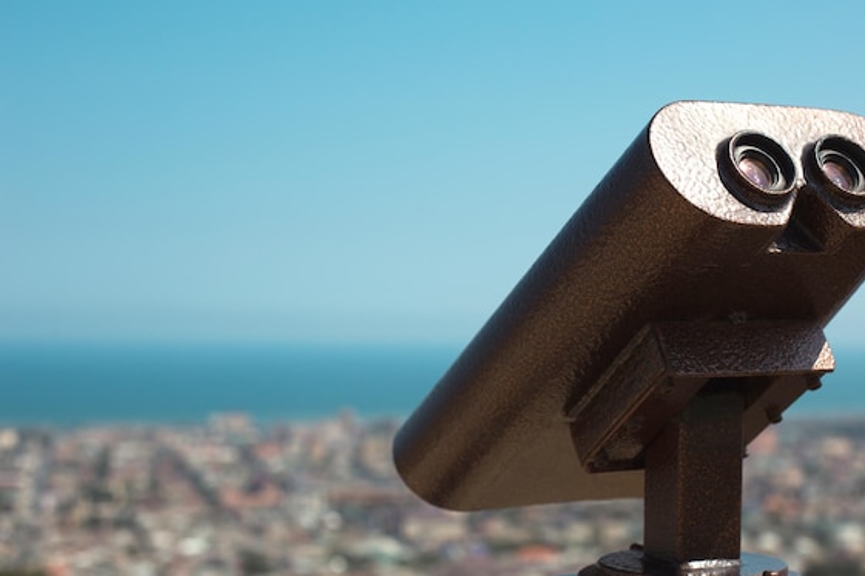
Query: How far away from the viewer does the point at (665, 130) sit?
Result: 1.22 meters.
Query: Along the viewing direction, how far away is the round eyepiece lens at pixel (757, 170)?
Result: 1.25 meters.
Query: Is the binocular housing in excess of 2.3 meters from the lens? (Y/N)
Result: N.
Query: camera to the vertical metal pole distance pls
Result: 1.36 meters.
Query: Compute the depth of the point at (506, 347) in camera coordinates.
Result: 1.40 meters.
